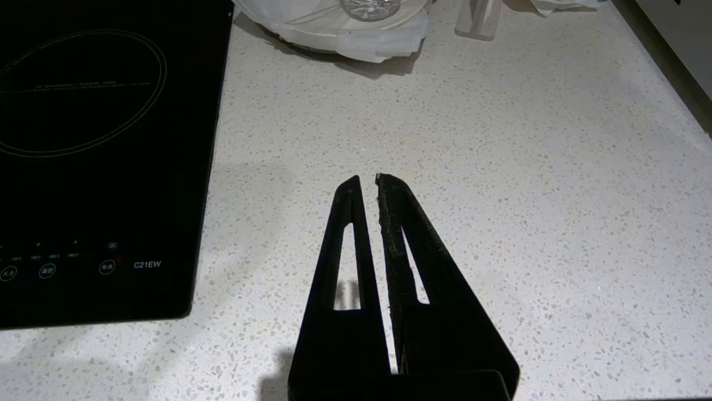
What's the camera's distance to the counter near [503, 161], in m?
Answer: I'd say 0.363 m.
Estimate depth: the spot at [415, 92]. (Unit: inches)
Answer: About 16.1 in from the camera.
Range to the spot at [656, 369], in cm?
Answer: Roughly 27.4 cm.
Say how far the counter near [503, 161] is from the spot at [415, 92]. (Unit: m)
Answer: About 0.113 m, straight-line.
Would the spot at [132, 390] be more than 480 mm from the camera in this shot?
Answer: No
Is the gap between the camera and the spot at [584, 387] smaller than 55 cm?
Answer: Yes
